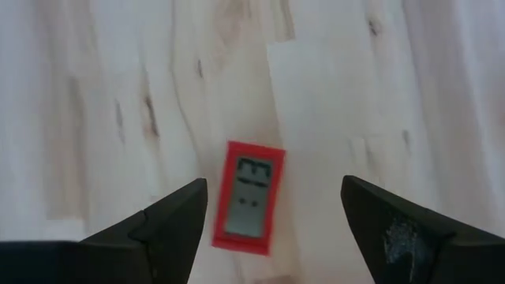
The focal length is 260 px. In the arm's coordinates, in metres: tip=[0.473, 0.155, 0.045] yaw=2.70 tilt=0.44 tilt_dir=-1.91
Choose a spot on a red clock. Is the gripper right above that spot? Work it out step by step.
Red clock: at (255, 162)
Going straight down, the gripper lands at: (275, 183)
Gap right in the image ≈ -0.012 m
Gap up in the image ≈ 0.012 m
Image right, in the arm's axes = (cos(yaw), sin(yaw)) = (cos(2.70), sin(2.70)) = (-0.904, 0.427)
Image up, in the arm's axes = (-sin(yaw), cos(yaw)) = (-0.427, -0.904)
Move = gap right * image right + gap up * image up = -0.012 * (-0.904, 0.427) + 0.012 * (-0.427, -0.904) = (0.006, -0.016) m
Goal = tip + move = (0.473, 0.155) + (0.006, -0.016) = (0.479, 0.139) m
Length of the move = sqrt(0.006^2 + (-0.016)^2) = 0.017 m
Lined up (within 0.02 m)? 0.017 < 0.02, so yes
